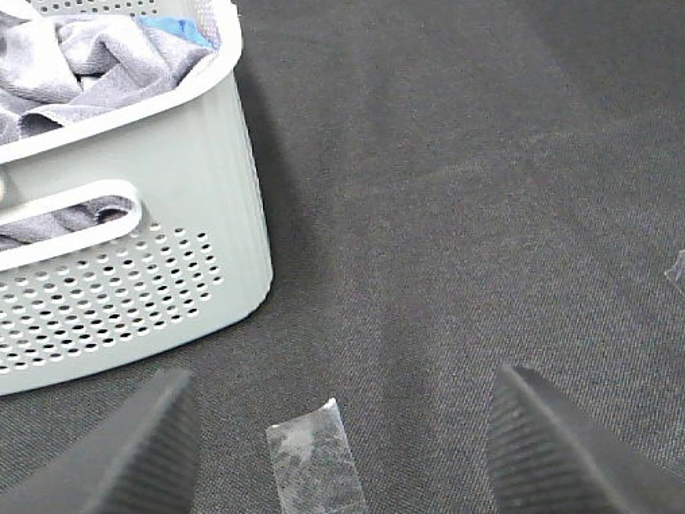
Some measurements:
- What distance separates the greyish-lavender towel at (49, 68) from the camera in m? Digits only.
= 0.477
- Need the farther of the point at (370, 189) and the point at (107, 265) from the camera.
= point at (370, 189)
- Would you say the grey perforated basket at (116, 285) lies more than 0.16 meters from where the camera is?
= yes
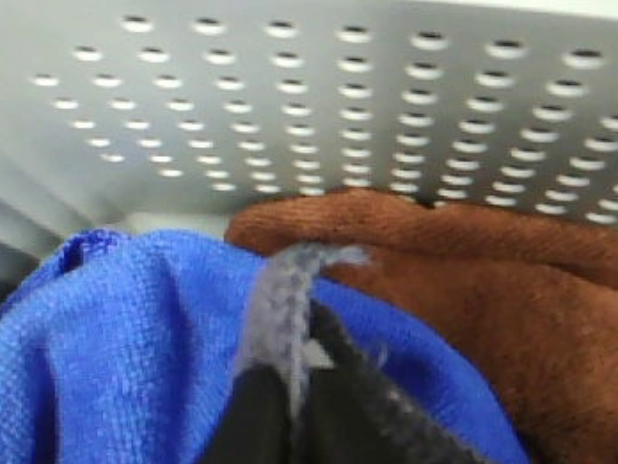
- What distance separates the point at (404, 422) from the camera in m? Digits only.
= 0.123
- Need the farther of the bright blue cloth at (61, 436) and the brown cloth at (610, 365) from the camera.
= brown cloth
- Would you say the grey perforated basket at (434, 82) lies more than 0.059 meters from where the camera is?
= yes
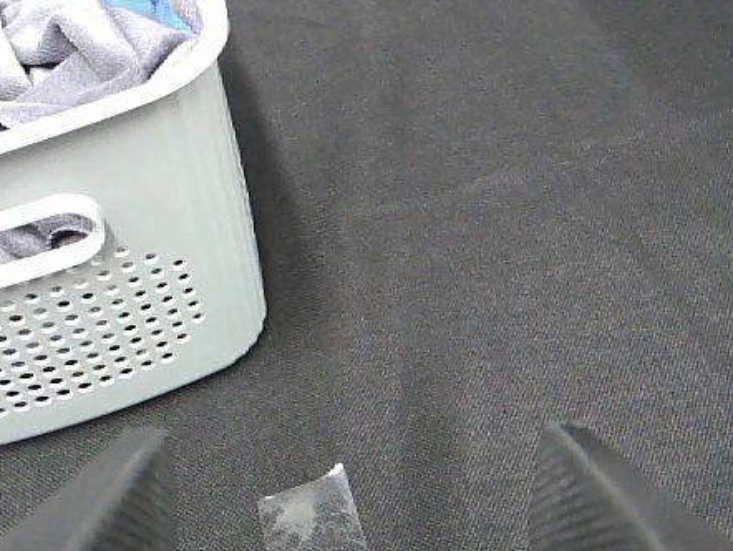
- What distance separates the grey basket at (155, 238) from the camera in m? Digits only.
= 0.343
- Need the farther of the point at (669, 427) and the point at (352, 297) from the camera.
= point at (352, 297)
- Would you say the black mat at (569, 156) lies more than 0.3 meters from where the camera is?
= yes
